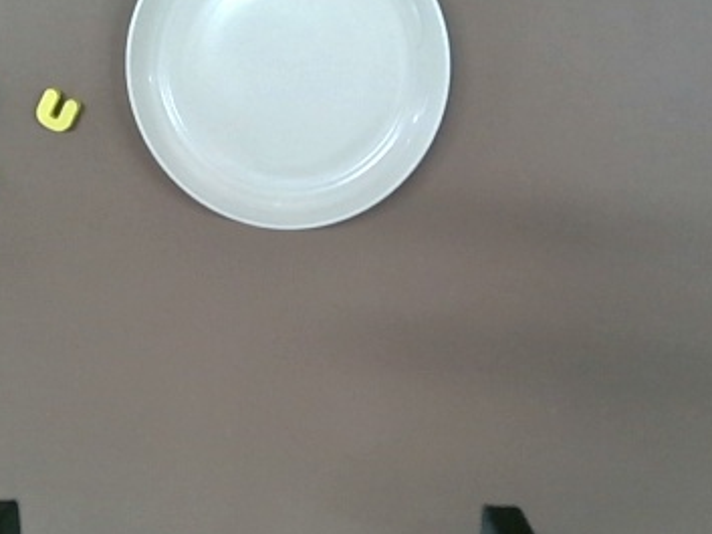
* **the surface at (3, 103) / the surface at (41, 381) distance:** 20 centimetres.
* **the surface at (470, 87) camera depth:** 51 centimetres.
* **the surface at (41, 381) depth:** 55 centimetres.
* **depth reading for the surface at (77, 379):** 56 centimetres.
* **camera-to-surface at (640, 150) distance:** 53 centimetres.
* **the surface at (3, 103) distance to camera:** 49 centimetres.
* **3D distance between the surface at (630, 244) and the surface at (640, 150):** 7 centimetres.
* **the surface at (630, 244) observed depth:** 55 centimetres.
